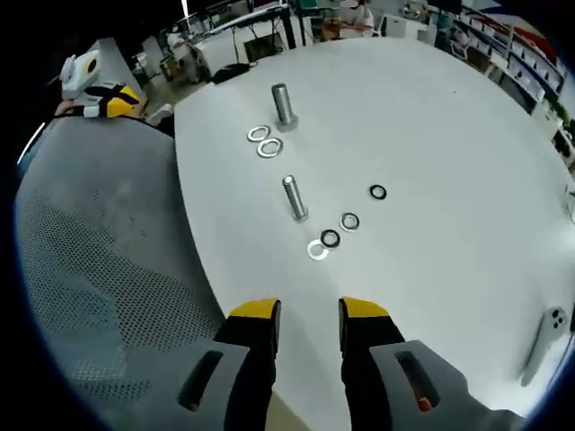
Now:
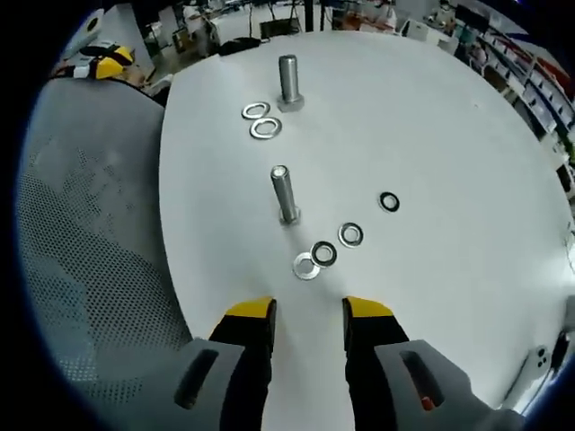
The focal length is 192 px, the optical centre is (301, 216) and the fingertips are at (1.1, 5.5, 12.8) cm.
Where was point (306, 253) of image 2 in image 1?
[316, 240]
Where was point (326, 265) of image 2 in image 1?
[333, 247]
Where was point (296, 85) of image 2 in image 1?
[289, 109]
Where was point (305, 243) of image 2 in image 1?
[314, 233]
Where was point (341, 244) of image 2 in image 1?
[343, 230]
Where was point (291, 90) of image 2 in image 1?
[286, 113]
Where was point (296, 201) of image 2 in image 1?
[303, 202]
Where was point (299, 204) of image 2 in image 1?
[305, 204]
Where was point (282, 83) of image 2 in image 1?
[278, 108]
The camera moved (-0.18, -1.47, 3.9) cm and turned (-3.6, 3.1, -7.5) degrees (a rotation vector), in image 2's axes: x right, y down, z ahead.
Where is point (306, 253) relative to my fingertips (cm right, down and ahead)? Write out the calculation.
Match in image 1: (316, 240)
Lens distortion: small
Corrected for the turn = (316, 240) rotated by (3.6, -3.1, 7.5) degrees = (303, 229)
Shift in y = 229 − 253 = -24 px
Pixels from centre = 229 − 216 = 13 px
Depth = (focal length × move down − pixels from centre × move ahead) / shift = (192 × (-1.47) − 13 × 3.9) / (-24) = (-282.24 − 50.7) / (-24) = -332.94 / (-24) = 13.9 cm
Right of the camera = (x − centre x) × depth / focal length = (306 − 301) × 13.9 / 192 = 0.4 cm
Down from the camera = (y − centre y) × depth / focal length = (253 − 216) × 13.9 / 192 = 2.7 cm
Offset = (right, down, depth) − fingertips = (0.4, 2.7, 13.9) − (1.1, 5.5, 12.8) = (-0.7, -2.8, 1.1) cm
Is that point where the fingertips would close? no
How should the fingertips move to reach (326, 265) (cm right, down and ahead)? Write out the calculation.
Match in image 1: (333, 247)
Lens distortion: small
Corrected for the turn = (333, 247) rotated by (3.6, -3.1, 7.5) degrees = (319, 238)
Shift in y = 238 − 265 = -27 px
Pixels from centre = 238 − 216 = 22 px
Depth = (focal length × move down − pixels from centre × move ahead) / shift = (192 × (-1.47) − 22 × 3.9) / (-27) = (-282.24 − 85.8) / (-27) = -368.04 / (-27) = 13.6 cm
Right of the camera = (x − centre x) × depth / focal length = (326 − 301) × 13.6 / 192 = 1.8 cm
Down from the camera = (y − centre y) × depth / focal length = (265 − 216) × 13.6 / 192 = 3.5 cm
Offset = (right, down, depth) − fingertips = (1.8, 3.5, 13.6) − (1.1, 5.5, 12.8) = (0.7, -2.0, 0.8) cm
Is that point where the fingertips would close? no
